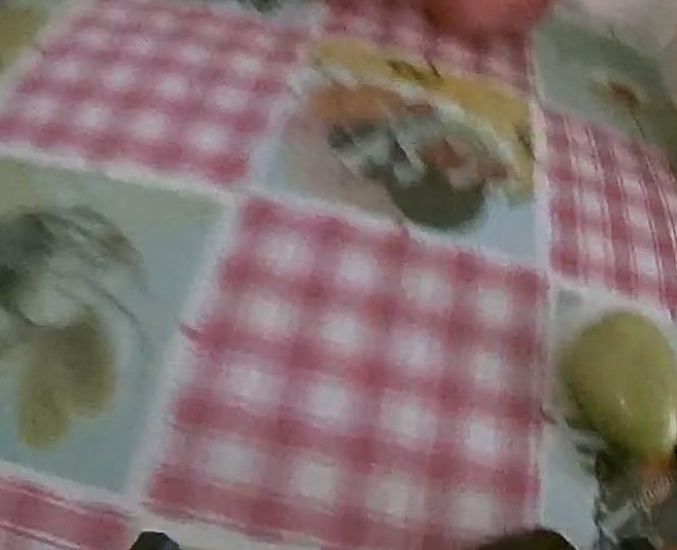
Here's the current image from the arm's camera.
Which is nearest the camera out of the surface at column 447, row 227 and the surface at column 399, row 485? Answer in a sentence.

Of the two, the surface at column 447, row 227 and the surface at column 399, row 485, the one nearest the camera is the surface at column 399, row 485.

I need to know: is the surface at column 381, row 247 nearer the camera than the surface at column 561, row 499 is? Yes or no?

no

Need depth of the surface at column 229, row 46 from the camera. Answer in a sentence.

By my estimate, the surface at column 229, row 46 is 11.6 in from the camera.

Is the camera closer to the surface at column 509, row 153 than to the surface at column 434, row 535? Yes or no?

no

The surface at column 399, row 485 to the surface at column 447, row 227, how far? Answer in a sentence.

The 3D distance between the surface at column 399, row 485 and the surface at column 447, row 227 comes to 4.3 in.

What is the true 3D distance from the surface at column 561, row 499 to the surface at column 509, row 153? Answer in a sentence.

The segment joining the surface at column 561, row 499 and the surface at column 509, row 153 has a length of 6.4 in.

